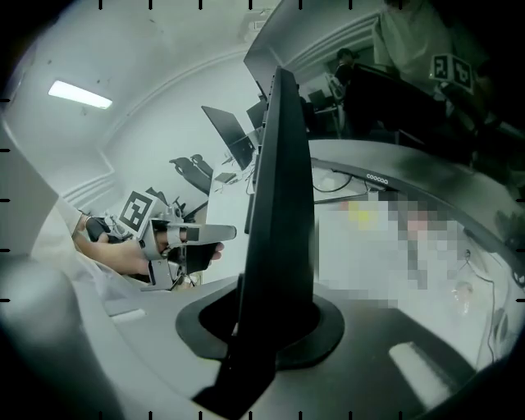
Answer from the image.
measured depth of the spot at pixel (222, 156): 2.76 meters.
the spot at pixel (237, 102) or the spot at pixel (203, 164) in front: The spot at pixel (203, 164).
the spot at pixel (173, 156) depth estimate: 2.36 meters.
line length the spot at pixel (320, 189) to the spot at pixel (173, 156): 3.22 meters.
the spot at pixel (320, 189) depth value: 0.39 meters.
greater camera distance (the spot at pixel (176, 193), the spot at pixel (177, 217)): The spot at pixel (176, 193).
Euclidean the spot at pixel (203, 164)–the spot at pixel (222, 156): 0.99 meters.
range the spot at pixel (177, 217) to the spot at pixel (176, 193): 3.23 meters.
